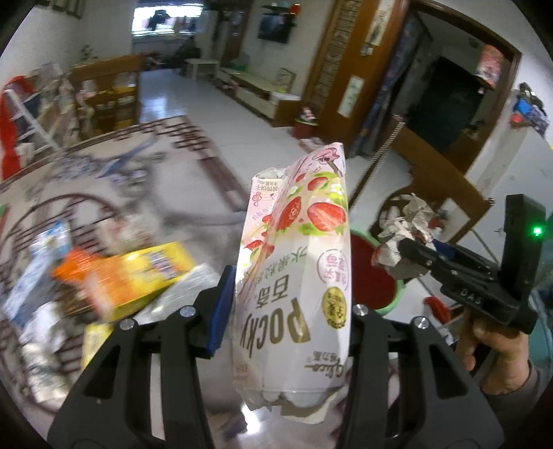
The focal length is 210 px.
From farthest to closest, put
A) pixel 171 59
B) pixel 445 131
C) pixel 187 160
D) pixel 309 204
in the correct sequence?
pixel 171 59
pixel 445 131
pixel 187 160
pixel 309 204

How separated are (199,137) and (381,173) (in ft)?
8.12

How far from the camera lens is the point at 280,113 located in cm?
238.9

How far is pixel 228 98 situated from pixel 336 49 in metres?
1.83

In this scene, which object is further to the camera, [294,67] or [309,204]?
[294,67]

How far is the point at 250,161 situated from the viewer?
183.3 centimetres

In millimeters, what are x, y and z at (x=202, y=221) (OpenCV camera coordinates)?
(-123, 9, 345)

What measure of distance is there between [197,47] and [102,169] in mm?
4930

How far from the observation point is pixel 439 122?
2.60 metres

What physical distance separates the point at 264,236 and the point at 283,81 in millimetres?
3033

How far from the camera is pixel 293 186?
12.6 cm

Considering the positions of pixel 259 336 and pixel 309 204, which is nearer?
pixel 259 336

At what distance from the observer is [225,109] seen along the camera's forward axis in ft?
8.45

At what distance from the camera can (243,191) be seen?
0.42 m

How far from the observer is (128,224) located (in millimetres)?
235

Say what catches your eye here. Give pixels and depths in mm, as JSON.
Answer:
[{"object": "pink box", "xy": [297, 262], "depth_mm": 84}]

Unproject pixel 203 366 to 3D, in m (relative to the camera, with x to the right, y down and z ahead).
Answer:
(-0.086, 0.180, 0.198)

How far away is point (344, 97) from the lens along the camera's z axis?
1.97 meters
